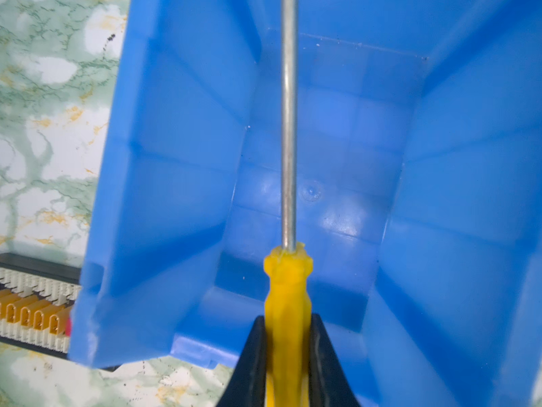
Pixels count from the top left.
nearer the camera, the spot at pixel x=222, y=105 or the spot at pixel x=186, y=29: spot at pixel x=186, y=29
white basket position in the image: No white basket visible
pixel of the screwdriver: x=288, y=278
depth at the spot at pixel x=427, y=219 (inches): 5
